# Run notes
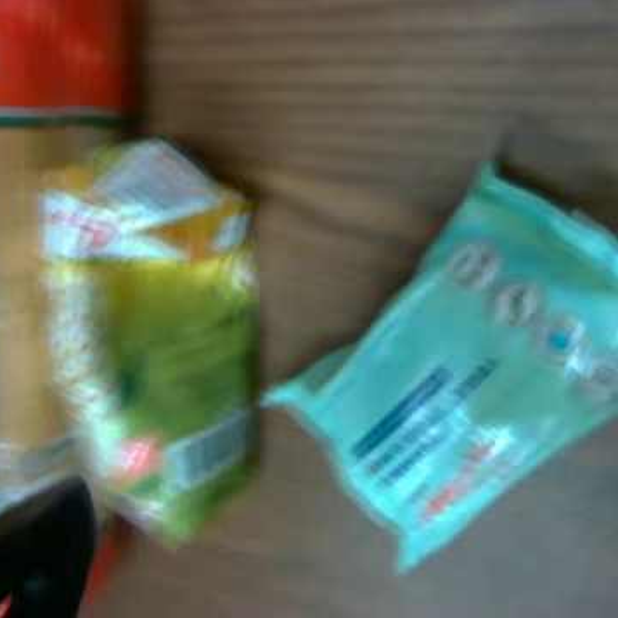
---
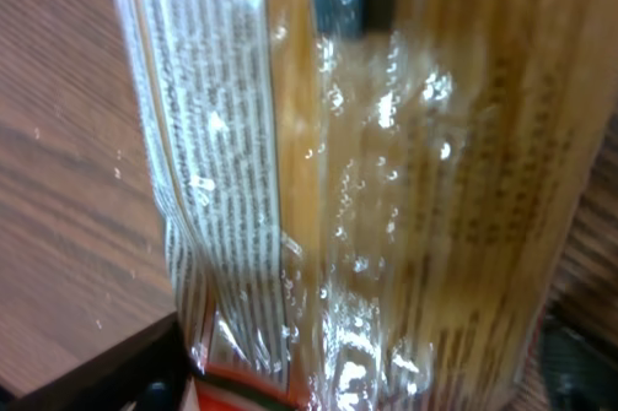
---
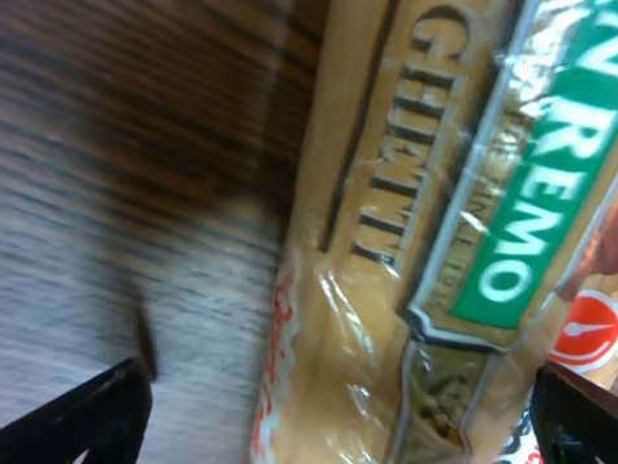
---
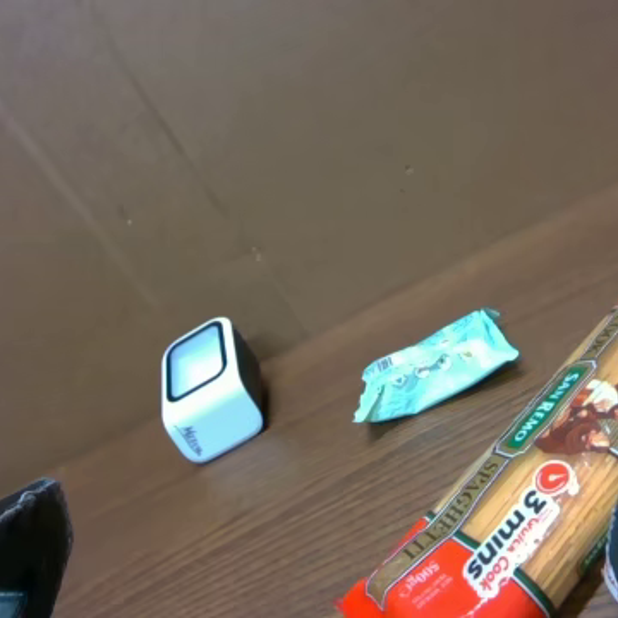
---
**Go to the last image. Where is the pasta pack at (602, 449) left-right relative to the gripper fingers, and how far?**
12.9cm to the right

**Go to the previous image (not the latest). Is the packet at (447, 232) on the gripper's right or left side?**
right

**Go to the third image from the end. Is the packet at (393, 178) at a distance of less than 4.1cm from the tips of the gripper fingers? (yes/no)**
no

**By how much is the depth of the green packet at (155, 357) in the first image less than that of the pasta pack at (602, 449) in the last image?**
8.8cm

